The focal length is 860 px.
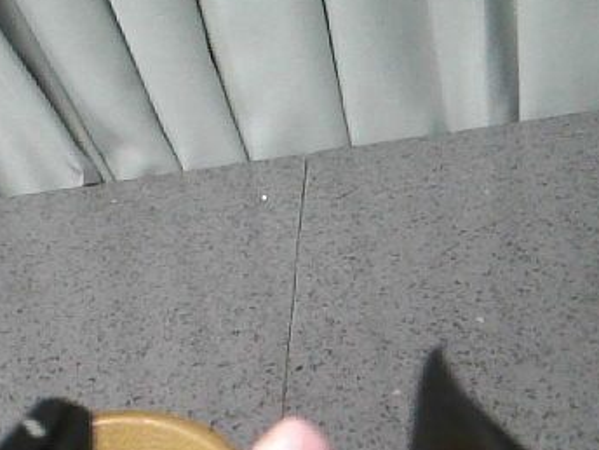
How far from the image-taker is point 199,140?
0.580 metres

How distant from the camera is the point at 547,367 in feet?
1.253

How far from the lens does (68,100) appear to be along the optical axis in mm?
565

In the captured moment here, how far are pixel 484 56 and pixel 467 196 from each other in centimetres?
9.8

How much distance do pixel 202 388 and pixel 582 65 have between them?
1.027 feet

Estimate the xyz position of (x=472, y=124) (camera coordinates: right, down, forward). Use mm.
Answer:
(113, -66, 573)

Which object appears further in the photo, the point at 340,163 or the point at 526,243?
the point at 340,163

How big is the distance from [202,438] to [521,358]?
0.220m

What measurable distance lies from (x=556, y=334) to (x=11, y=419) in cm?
26.0

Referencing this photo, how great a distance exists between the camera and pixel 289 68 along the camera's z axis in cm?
54.8

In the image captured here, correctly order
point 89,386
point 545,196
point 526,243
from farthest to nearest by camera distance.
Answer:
point 545,196
point 526,243
point 89,386

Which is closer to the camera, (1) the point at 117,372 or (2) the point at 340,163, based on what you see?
(1) the point at 117,372

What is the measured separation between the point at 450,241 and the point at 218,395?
0.511 feet

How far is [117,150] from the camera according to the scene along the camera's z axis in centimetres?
58.7

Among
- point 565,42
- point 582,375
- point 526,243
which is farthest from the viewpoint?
point 565,42

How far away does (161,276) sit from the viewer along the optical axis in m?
0.493

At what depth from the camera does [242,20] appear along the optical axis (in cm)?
53.0

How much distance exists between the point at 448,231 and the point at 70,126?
266 millimetres

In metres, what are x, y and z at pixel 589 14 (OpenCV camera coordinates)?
(0.171, -0.125, 0.528)

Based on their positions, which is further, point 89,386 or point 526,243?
point 526,243

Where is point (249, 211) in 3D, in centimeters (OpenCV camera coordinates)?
(-3.1, -0.8, 53.6)

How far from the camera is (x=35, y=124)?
0.570m

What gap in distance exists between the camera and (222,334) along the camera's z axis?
44.0 centimetres
